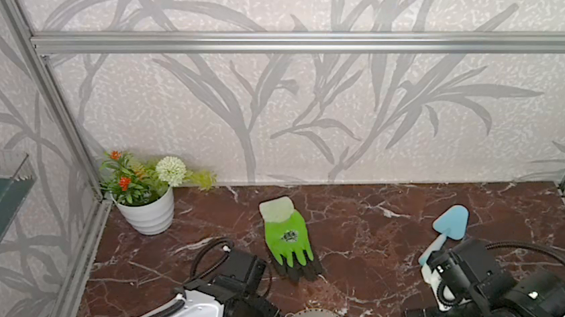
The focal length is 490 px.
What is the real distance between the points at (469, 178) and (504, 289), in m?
0.733
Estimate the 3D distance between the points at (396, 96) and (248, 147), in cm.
36.7
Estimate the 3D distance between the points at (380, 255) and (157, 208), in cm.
49.8
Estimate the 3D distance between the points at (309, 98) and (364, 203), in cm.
28.5
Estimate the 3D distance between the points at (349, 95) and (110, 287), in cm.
66.1
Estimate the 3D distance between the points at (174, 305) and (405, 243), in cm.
63.2
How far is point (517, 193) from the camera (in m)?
1.223
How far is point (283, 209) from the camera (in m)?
1.172
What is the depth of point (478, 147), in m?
1.196
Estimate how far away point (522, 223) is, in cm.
116.4
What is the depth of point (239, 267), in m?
0.759
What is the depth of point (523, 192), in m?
1.224
